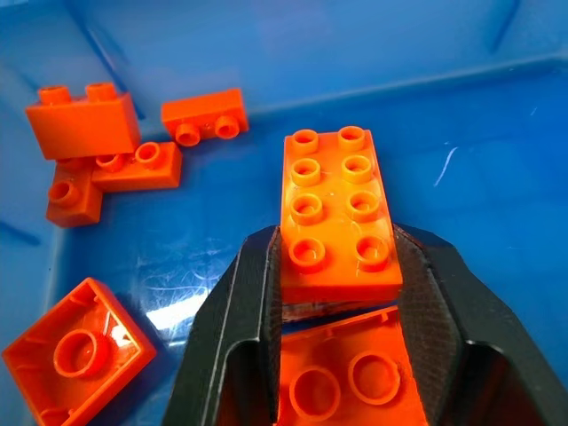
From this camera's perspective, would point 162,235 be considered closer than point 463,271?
No

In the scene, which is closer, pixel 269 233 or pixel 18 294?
pixel 269 233

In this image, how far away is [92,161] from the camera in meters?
0.135

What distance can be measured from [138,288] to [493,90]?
16.0cm

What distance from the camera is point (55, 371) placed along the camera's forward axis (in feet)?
0.328

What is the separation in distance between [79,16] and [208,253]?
0.283ft

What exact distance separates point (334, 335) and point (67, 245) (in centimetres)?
10.2

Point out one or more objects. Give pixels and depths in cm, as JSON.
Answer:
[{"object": "long orange brick", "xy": [337, 205], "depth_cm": 9.8}]

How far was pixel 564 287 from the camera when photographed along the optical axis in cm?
10.4

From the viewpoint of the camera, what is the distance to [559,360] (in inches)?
3.76

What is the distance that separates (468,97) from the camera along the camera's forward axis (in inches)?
5.67

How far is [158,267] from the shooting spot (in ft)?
0.403

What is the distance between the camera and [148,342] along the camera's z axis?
0.351ft

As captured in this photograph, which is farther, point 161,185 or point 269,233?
point 161,185

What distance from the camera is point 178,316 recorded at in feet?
0.373

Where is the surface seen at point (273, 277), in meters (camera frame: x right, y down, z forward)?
(-0.001, 0.014, 0.074)

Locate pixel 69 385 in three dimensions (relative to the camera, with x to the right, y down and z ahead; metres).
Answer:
(-0.060, 0.049, 0.098)

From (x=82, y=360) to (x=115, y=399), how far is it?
0.050 feet
